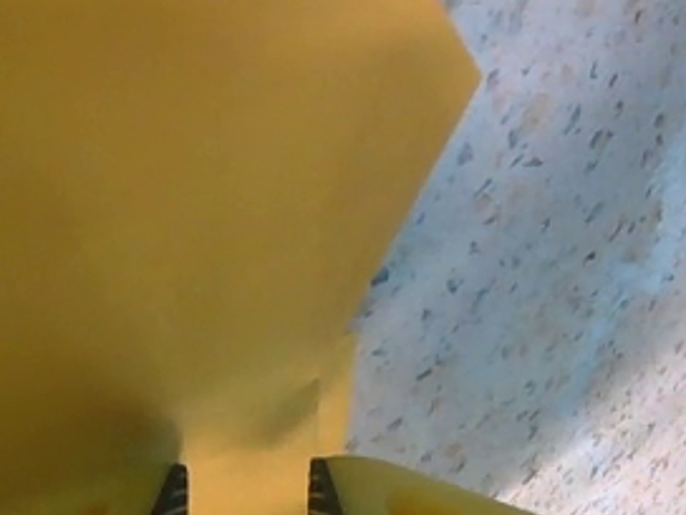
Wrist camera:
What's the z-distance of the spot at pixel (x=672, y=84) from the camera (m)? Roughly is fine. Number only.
0.13
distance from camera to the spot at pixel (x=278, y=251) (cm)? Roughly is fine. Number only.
9
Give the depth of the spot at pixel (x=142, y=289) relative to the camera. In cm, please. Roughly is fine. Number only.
8
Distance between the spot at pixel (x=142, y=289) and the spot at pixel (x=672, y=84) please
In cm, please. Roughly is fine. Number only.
8
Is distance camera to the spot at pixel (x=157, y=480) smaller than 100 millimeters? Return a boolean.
True
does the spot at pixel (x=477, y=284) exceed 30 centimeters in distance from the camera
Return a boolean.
False
